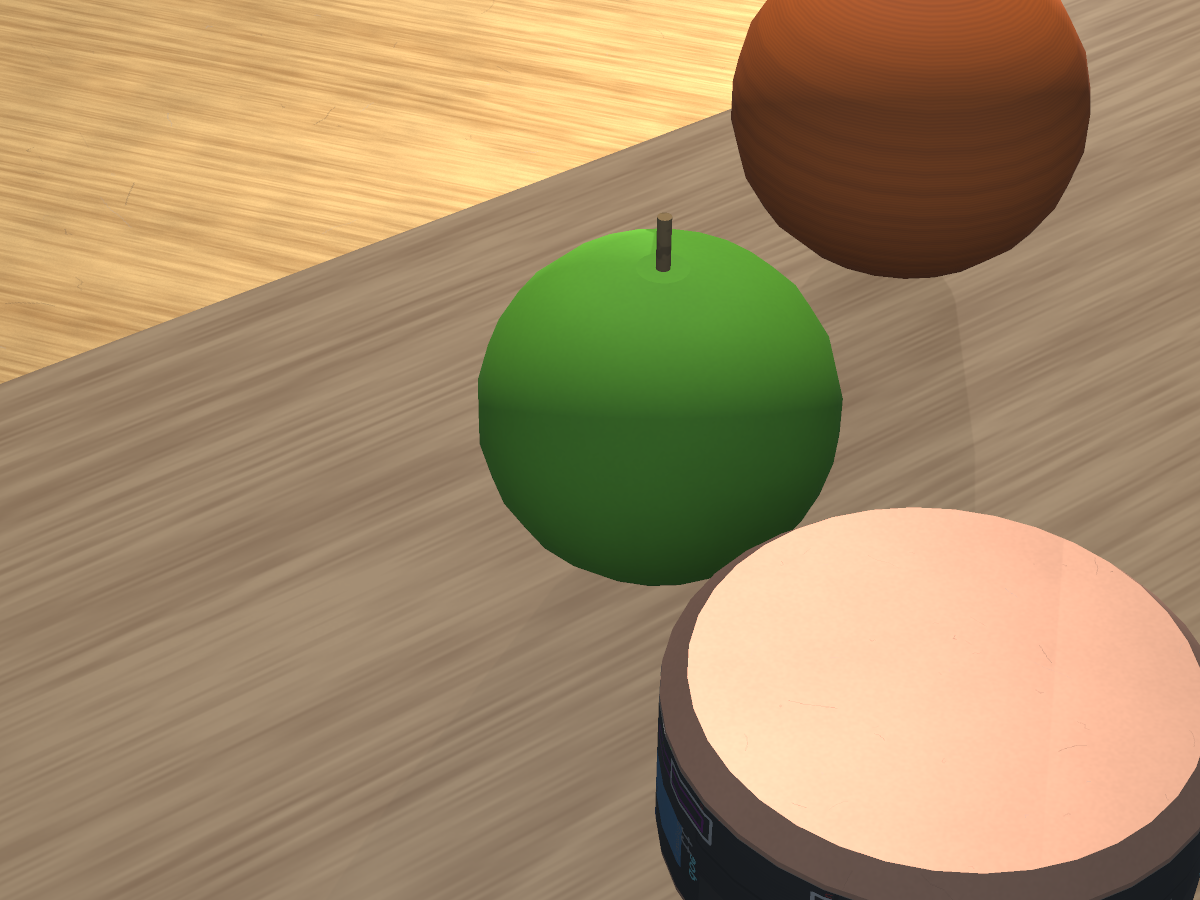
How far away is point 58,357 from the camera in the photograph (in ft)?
3.37

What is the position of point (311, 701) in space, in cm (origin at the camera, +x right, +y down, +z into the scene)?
(-4.9, 4.2, 38.2)

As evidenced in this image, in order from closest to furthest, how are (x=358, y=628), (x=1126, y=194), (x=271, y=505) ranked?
(x=358, y=628) → (x=271, y=505) → (x=1126, y=194)

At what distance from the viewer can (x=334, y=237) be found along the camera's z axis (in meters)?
1.11

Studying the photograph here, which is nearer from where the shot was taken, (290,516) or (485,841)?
(485,841)

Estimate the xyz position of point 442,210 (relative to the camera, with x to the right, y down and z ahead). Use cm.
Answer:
(-7.8, -11.9, 112.5)

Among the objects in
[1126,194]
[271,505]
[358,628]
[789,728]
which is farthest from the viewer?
[1126,194]

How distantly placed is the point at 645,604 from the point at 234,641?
0.07 m

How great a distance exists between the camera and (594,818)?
36.2cm

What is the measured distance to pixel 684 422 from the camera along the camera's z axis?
36.7 cm

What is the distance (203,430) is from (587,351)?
10.2 centimetres

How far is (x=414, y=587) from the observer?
0.40 meters

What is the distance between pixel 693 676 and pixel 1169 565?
0.12 m

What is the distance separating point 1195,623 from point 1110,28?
218mm

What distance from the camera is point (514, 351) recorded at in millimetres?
380

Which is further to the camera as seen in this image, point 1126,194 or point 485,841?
point 1126,194

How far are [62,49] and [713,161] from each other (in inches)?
32.05

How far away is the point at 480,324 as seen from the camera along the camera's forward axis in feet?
1.53

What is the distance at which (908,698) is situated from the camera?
334 millimetres

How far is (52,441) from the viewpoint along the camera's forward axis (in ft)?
1.43

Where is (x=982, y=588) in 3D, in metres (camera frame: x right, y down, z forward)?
(0.060, 0.022, 0.353)

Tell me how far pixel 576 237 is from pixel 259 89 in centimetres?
76.0

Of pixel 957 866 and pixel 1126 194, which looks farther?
pixel 1126 194
